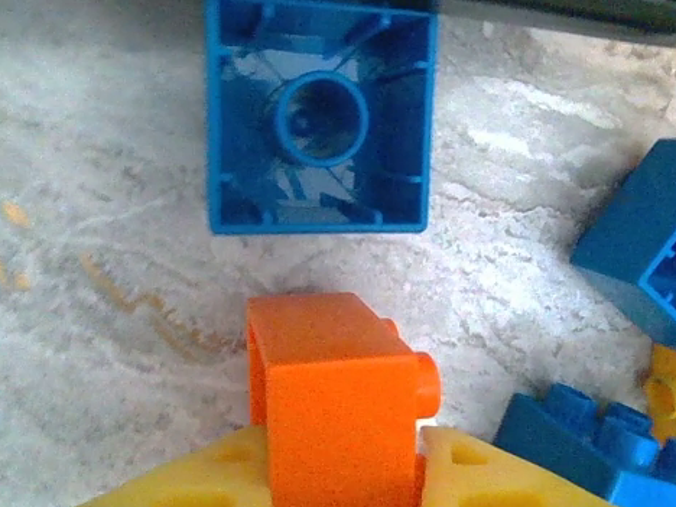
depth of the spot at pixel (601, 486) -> 0.094 m
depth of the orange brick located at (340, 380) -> 0.069 m
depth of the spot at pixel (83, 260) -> 0.094 m
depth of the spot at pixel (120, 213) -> 0.094 m
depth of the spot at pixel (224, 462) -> 0.077 m
